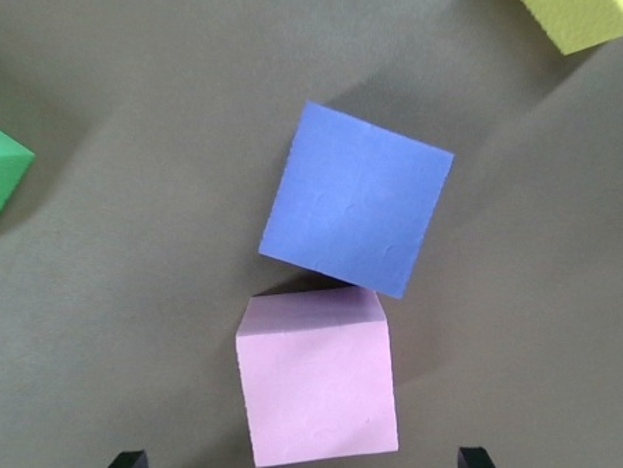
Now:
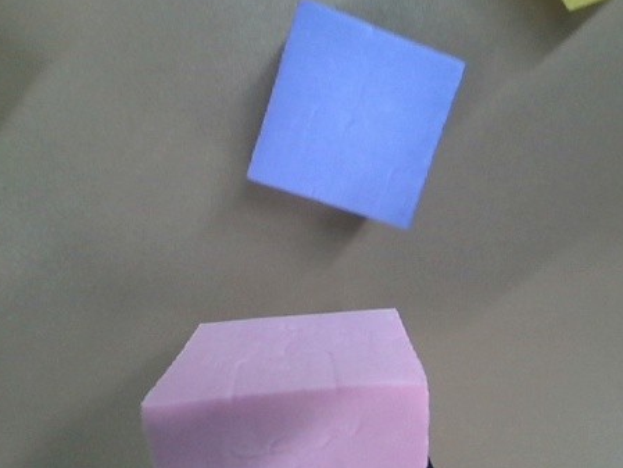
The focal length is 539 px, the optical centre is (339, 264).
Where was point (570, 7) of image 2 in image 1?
[565, 52]
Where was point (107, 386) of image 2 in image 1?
[145, 405]
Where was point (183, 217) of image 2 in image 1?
[210, 255]
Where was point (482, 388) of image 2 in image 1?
[492, 412]
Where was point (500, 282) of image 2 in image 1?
[506, 311]
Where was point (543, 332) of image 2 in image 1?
[551, 359]
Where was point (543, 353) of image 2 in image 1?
[552, 379]
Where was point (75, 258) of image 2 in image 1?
[117, 292]
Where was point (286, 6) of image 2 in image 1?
[297, 66]
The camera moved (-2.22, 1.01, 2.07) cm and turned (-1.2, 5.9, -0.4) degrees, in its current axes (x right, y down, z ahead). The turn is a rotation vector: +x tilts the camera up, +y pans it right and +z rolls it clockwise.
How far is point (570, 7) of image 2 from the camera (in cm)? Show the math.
In image 1: (565, 52)
Lens distortion: small
Without the rotation = (565, 52) rotated by (1.2, -5.9, 0.4) degrees = (505, 48)
Shift in x = 505 − 570 = -65 px
Pixels from centre = 505 − 339 = 166 px
Depth = (focal length × move right − pixels from centre × move ahead) ÷ shift = (539 × (-2.22) − 166 × 2.07) ÷ (-65) = (-1196.58 − 343.62) ÷ (-65) = -1540.2 ÷ (-65) = 23.7 cm
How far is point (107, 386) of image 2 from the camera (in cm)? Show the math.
In image 1: (145, 405)
Lens distortion: small
Without the rotation = (145, 405) rotated by (1.2, -5.9, 0.4) degrees = (80, 397)
Shift in x = 80 − 107 = -27 px
Pixels from centre = 80 − 339 = -259 px
Depth = (focal length × move right − pixels from centre × move ahead) ÷ shift = (539 × (-2.22) − (-259) × 2.07) ÷ (-27) = (-1196.58 − (-536.13)) ÷ (-27) = -660.45 ÷ (-27) = 24.5 cm
